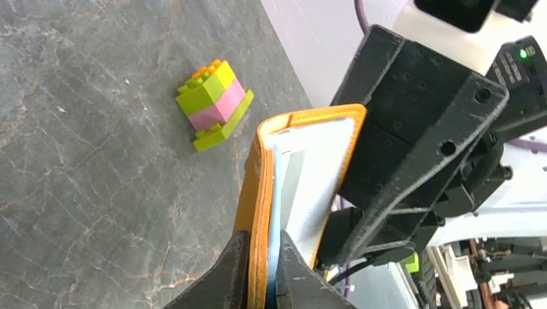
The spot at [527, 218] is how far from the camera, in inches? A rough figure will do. 17 in
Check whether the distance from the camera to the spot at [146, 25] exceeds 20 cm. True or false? True
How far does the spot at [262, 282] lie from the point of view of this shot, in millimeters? 95 mm
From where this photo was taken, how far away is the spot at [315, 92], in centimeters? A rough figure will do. 75 cm
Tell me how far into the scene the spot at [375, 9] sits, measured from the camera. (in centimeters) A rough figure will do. 67 cm
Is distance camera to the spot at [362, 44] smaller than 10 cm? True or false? False
